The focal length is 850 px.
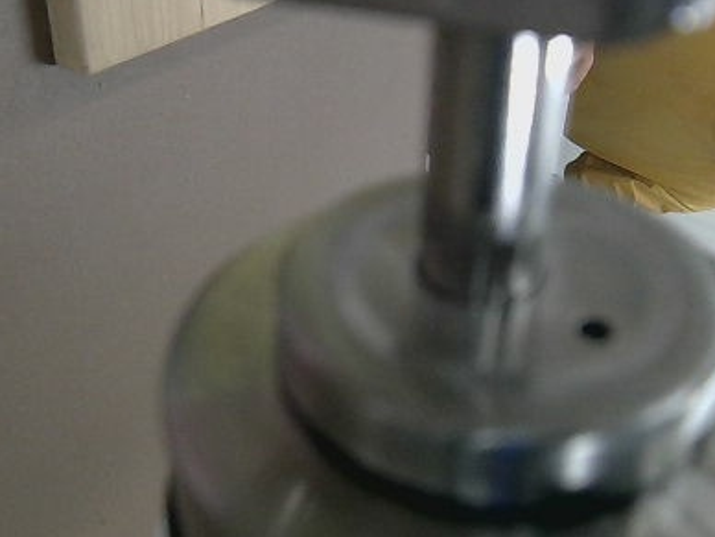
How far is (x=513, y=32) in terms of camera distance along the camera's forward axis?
90mm

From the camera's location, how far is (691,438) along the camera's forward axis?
4.18 inches

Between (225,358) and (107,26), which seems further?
(107,26)

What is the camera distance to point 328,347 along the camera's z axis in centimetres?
10.9

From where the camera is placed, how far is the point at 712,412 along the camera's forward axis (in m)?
0.109

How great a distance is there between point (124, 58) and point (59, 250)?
0.273 feet

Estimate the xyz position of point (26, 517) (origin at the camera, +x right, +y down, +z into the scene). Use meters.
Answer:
(-0.149, 0.112, 0.380)

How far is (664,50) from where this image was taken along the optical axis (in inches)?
50.60

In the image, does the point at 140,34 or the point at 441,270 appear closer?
the point at 441,270

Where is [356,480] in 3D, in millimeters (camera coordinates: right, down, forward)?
(0, 27, 108)

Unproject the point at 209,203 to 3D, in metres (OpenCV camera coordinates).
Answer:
(-0.074, -0.032, 0.421)

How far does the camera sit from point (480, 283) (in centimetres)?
11.2

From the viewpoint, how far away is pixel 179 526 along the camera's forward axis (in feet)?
0.384

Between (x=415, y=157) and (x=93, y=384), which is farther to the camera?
(x=415, y=157)

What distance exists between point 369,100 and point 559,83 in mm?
437

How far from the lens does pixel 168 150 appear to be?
0.381 metres

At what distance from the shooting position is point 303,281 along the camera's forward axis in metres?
0.119

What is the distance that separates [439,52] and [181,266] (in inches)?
13.10

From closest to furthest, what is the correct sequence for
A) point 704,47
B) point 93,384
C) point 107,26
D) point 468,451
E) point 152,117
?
point 468,451 → point 107,26 → point 152,117 → point 93,384 → point 704,47

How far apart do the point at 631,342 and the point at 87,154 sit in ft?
0.903

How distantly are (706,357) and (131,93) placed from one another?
0.948 feet

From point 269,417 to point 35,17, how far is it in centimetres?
23.3

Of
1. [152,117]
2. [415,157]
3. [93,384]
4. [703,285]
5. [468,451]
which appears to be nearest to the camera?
[468,451]
